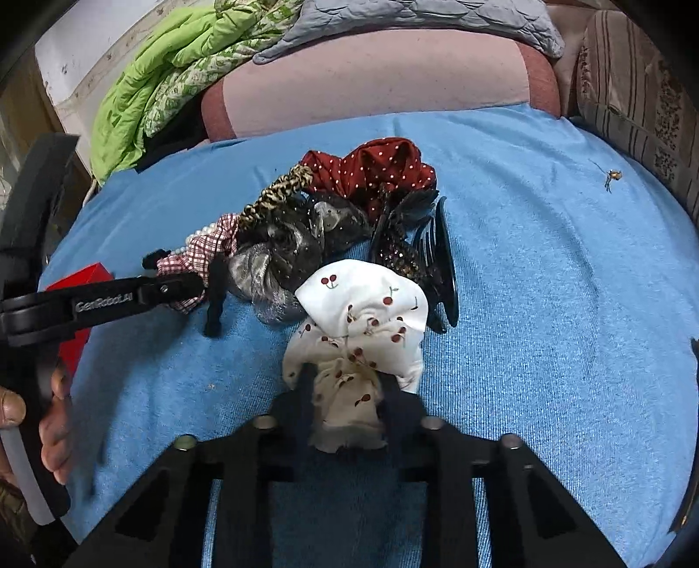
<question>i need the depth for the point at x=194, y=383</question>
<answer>It's about 14.6 centimetres away.</answer>
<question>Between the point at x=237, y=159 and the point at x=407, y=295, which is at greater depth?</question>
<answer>The point at x=237, y=159, by depth.</answer>
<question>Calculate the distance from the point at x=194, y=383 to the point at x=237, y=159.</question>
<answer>Straight line: 36.9 centimetres.</answer>
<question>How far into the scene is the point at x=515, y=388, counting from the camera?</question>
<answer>It's about 10.9 centimetres away.</answer>
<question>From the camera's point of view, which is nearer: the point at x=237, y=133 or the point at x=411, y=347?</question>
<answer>Closer: the point at x=411, y=347</answer>
